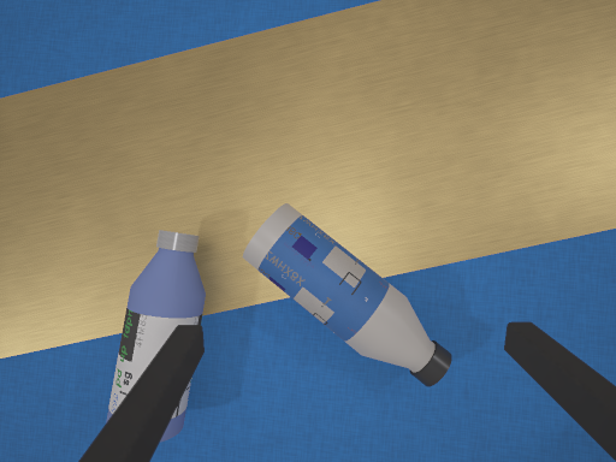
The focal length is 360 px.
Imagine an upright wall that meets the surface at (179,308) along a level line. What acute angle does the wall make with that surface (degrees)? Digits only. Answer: 47
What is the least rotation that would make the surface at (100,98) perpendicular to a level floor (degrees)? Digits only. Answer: 90
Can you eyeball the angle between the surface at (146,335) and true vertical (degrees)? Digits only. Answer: 88
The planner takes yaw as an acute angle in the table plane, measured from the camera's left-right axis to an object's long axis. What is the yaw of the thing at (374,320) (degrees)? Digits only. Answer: 39
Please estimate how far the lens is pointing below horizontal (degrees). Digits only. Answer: 85
